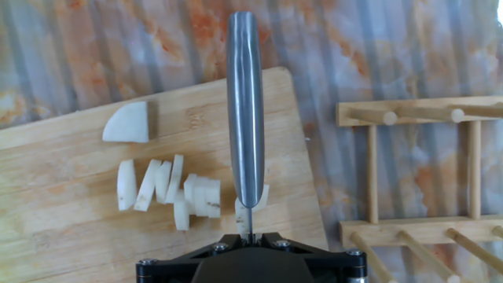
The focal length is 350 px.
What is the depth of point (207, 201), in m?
0.297
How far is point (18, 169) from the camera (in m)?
0.325
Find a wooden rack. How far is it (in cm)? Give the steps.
Pixel: (413, 233)
Endpoints: (420, 100), (420, 258)
Size in pixels = 258 - 100 = 158 px
Actual size ≈ 13.8 cm
Distance = focal length × actual size / size in pixels = 350 × 13.8 / 158 = 30.6 cm
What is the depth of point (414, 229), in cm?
33.1
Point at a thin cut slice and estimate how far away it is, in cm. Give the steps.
Pixel: (126, 128)
Endpoints: (108, 122), (147, 122)
Size in pixels = 147 - 108 = 39 px
Actual size ≈ 3.4 cm
Distance = focal length × actual size / size in pixels = 350 × 3.4 / 39 = 30.5 cm
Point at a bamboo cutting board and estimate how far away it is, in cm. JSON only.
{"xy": [72, 240], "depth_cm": 33.0}
